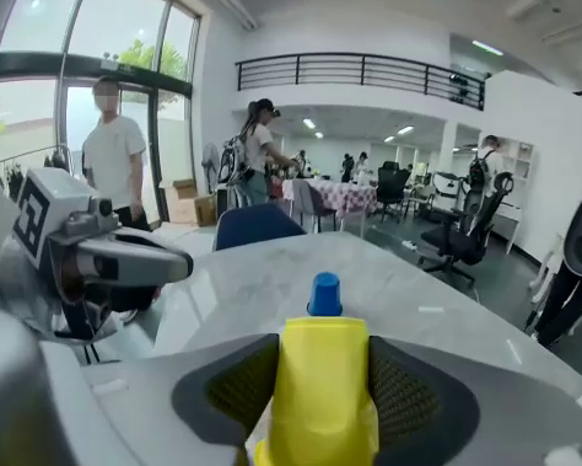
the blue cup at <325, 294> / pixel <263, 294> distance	0.5 ft
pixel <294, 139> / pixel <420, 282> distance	21.2 ft
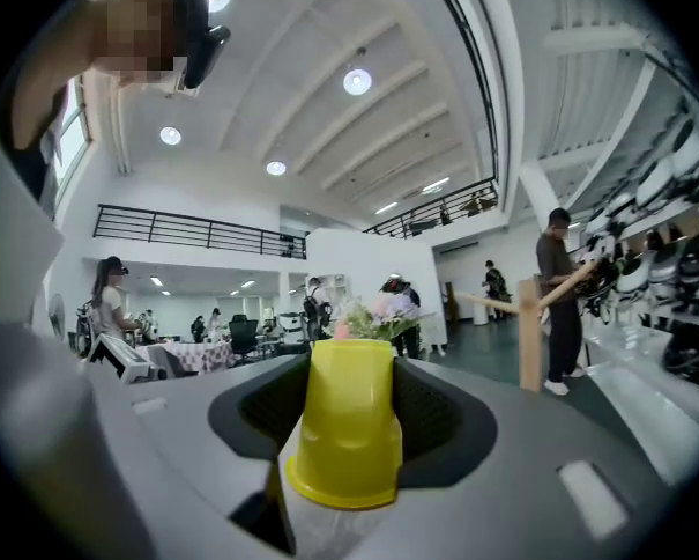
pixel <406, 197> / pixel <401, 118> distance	12.0 ft
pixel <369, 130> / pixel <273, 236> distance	15.2 ft
